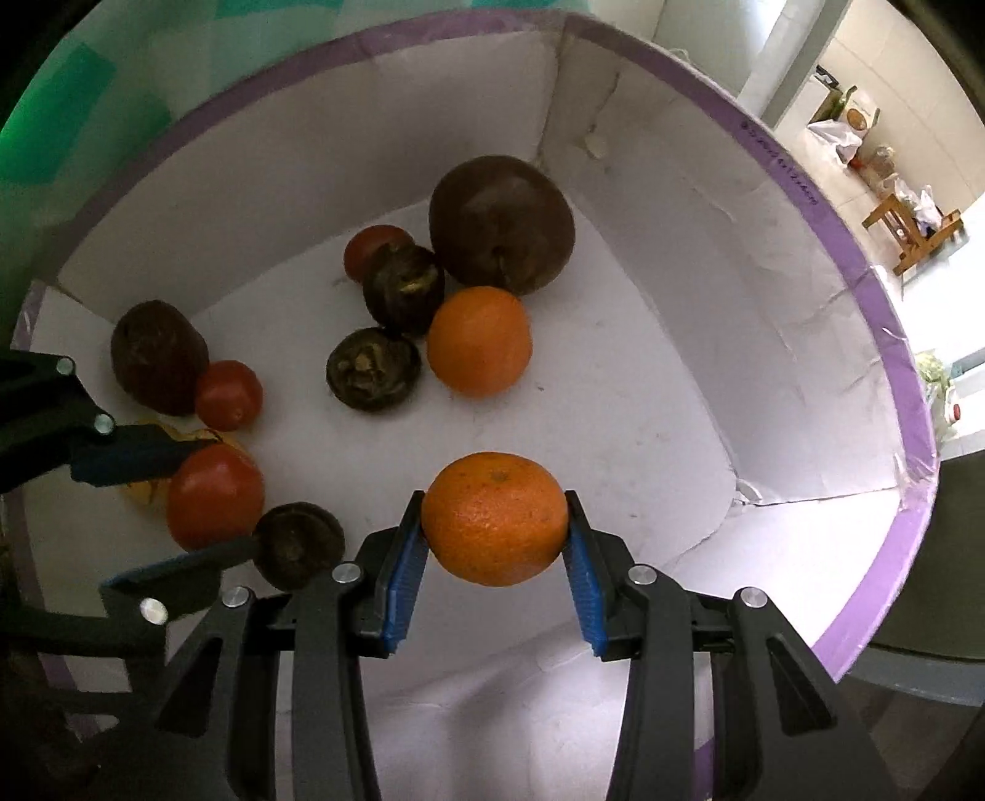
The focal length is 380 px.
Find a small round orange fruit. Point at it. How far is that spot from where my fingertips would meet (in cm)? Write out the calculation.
Where the fingertips would meet: pixel (497, 514), depth: about 12.9 cm
Small round orange fruit: pixel (494, 512), depth: about 9.3 cm
Forward = object depth - fingertip depth = 9.3 - 12.9 = -3.6 cm
Right of the fingertips: about -0.1 cm
Down from the fingertips: about -1.1 cm
Distance = sqrt(forward^2 + right^2 + down^2) = sqrt((-3.6)^2 + (-0.1)^2 + (-1.1)^2) = 3.8 cm
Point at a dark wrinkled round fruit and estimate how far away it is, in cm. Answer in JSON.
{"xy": [500, 220], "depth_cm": 13.7}
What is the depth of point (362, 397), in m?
0.155
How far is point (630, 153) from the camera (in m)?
0.145
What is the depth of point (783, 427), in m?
0.129
